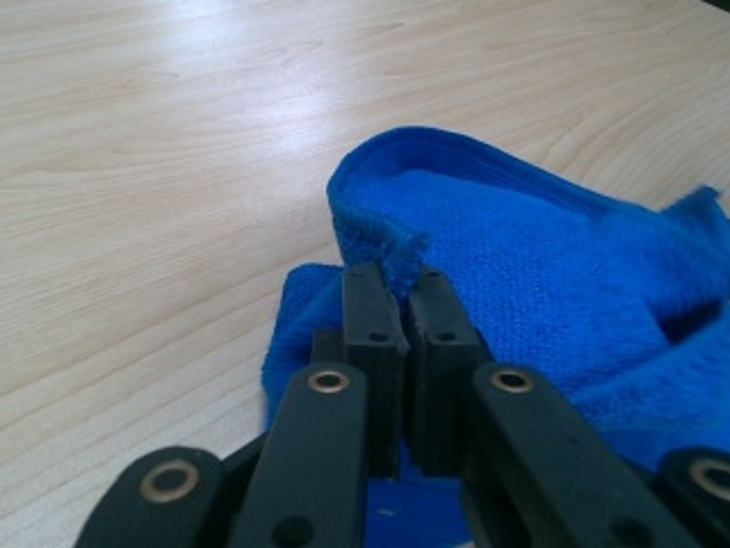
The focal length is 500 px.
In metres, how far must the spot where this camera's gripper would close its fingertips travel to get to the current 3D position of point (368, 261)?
0.012

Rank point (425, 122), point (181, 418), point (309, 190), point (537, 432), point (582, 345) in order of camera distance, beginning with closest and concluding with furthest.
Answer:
point (537, 432) → point (582, 345) → point (181, 418) → point (309, 190) → point (425, 122)

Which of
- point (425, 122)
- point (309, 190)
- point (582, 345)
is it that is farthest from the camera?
point (425, 122)

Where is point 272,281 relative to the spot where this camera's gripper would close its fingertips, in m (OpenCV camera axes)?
(-0.041, -0.004, 0.082)

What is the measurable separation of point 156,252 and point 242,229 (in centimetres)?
3.7

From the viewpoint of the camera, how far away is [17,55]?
0.878 ft

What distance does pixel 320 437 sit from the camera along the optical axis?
0.060 metres

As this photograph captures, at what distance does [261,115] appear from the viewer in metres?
0.265

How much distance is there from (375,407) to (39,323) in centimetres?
14.7

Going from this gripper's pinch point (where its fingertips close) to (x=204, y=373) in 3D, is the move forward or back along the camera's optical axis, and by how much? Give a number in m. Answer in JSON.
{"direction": "forward", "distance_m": 0.053}

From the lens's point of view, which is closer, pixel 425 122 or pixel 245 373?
pixel 245 373

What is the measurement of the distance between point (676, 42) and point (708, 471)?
1.501 feet

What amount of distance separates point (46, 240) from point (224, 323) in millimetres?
83

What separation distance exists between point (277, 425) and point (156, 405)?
0.114 m

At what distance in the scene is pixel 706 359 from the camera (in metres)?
0.135

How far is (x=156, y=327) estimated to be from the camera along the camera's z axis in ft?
0.575

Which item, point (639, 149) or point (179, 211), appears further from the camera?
point (639, 149)

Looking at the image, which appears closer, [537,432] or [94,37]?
[537,432]

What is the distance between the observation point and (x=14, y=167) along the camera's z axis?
0.701 feet

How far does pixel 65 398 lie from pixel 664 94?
1.292 ft

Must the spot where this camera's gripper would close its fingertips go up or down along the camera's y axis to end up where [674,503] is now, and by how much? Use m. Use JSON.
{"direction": "down", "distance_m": 0.018}

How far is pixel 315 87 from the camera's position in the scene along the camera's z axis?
29.0 centimetres

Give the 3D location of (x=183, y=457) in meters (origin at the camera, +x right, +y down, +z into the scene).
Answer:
(-0.023, 0.023, 0.060)

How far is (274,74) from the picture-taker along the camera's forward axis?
0.293 m

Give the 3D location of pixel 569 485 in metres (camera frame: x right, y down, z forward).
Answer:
(0.021, 0.022, 0.053)

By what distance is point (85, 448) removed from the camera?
145 millimetres

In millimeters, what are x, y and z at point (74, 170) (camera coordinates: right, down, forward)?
(-133, -47, 219)
